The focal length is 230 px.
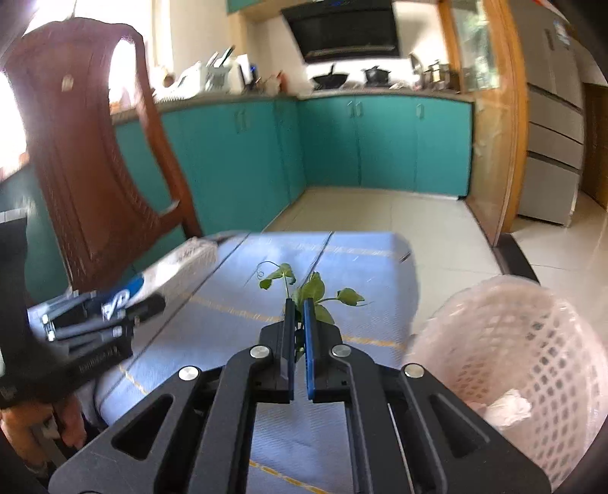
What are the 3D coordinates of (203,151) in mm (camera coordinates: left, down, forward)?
(376, -368, 795)

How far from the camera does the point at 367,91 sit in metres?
1.27

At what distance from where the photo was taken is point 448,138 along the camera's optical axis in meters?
1.24

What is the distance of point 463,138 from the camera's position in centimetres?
119.2

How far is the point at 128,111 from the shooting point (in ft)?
1.46

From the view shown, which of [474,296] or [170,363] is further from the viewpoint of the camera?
[170,363]

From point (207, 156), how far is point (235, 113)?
0.28 meters

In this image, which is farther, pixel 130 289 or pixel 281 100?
pixel 281 100

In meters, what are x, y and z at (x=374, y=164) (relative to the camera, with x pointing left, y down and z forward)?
(-0.533, -0.591, 1.553)

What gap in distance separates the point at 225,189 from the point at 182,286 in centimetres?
84.0

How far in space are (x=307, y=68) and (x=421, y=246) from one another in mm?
1846

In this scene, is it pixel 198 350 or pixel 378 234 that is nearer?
pixel 198 350

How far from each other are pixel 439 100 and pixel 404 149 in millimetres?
461

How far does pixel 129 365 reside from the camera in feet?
0.70

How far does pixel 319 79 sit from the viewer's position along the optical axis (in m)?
1.48

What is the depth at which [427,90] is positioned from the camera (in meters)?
1.14

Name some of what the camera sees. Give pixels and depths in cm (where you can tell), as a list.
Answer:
- pink perforated basket [532, 342]
- green leafy sprig [312, 291]: 13.1 cm

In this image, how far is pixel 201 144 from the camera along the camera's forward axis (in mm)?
777
